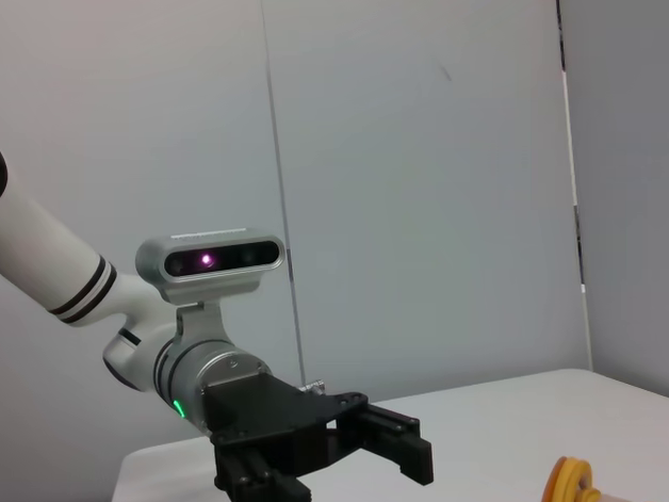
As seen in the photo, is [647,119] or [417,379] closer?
[647,119]

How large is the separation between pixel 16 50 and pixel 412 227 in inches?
20.71

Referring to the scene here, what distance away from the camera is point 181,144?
0.801m

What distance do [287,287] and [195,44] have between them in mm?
321

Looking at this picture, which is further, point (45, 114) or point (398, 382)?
point (398, 382)

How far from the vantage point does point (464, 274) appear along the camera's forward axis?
2.898 feet

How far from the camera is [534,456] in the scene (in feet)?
2.122

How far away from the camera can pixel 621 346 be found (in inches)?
33.53

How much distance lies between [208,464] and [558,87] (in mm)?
657

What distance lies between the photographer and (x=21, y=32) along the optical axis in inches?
30.00

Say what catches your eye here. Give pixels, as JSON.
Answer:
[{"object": "orange handle", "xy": [573, 486]}]

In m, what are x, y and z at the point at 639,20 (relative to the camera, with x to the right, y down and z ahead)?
(0.341, -0.258, 0.726)

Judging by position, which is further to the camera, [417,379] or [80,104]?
[417,379]

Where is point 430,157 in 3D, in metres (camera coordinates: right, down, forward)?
(0.129, -0.125, 0.860)

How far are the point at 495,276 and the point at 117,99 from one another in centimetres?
54.1

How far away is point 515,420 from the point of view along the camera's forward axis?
74.6cm

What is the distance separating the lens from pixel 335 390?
0.865m

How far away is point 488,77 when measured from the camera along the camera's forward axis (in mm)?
862
